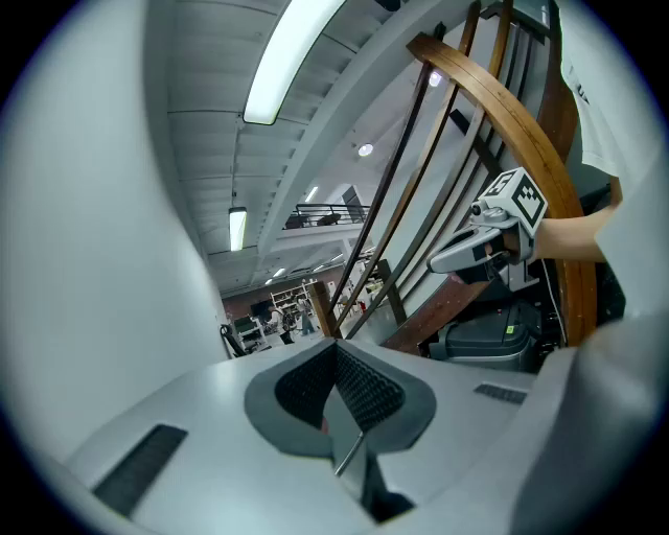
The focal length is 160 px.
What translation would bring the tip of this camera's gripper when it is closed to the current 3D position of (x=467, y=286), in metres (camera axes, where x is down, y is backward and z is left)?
(0.069, -0.623, -0.747)

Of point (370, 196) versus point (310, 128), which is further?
point (370, 196)

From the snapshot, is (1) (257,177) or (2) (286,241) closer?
(1) (257,177)

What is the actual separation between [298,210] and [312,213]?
48.8 centimetres

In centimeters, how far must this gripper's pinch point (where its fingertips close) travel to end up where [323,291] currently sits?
181.9

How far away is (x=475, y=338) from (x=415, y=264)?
1.811 m

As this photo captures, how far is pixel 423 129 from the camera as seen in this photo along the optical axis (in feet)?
5.677

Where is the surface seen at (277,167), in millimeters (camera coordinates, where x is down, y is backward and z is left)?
(-1099, -1551, 639)

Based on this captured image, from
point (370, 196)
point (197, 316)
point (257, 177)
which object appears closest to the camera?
point (197, 316)

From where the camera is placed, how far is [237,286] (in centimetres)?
529.7

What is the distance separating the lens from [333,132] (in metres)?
1.124

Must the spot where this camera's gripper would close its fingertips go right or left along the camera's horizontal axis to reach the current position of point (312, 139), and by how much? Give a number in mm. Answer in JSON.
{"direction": "left", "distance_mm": 207}

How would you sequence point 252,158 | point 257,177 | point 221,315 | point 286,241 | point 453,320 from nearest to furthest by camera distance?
point 453,320 → point 252,158 → point 257,177 → point 221,315 → point 286,241

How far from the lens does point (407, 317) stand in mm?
2676

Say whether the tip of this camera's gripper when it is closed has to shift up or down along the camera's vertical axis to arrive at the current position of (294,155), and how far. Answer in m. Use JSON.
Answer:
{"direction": "up", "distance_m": 1.217}

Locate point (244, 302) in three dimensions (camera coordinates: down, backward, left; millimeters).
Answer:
(1492, -5711, 3606)

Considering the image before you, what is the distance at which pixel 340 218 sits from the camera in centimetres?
539.7

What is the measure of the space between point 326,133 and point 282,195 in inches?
38.25

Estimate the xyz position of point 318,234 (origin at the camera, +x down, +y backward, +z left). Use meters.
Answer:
(-0.894, -4.509, 0.469)

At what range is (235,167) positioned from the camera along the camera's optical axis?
4.224ft

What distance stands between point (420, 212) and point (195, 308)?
294.5 cm

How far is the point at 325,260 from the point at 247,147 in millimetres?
5089

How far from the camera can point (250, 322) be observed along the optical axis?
5377mm

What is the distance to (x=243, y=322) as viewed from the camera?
525.9cm

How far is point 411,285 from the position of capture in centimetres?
250.2

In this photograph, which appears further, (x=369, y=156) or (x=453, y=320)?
(x=369, y=156)

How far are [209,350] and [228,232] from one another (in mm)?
2054
